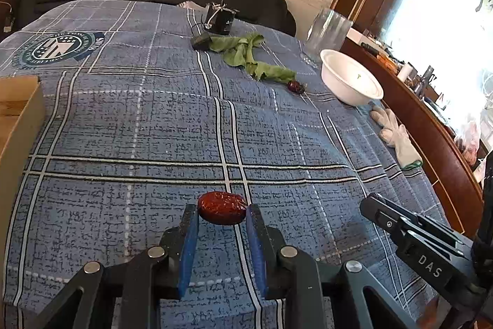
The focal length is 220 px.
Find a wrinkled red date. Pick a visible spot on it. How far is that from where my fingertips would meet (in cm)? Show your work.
Where the fingertips would meet: at (222, 210), depth ~ 13.1 cm
Wrinkled red date: at (222, 208), depth ~ 12.5 cm
Ahead = object depth - fingertip depth = 12.5 - 13.1 = -0.6 cm
Right of the fingertips ~ 0.0 cm
Down from the fingertips ~ -0.3 cm
Total distance = sqrt(ahead**2 + right**2 + down**2) = sqrt((-0.6)**2 + 0.0**2 + (-0.3)**2) = 0.7 cm
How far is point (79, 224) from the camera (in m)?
0.108
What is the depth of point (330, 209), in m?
0.177
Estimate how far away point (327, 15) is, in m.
0.379
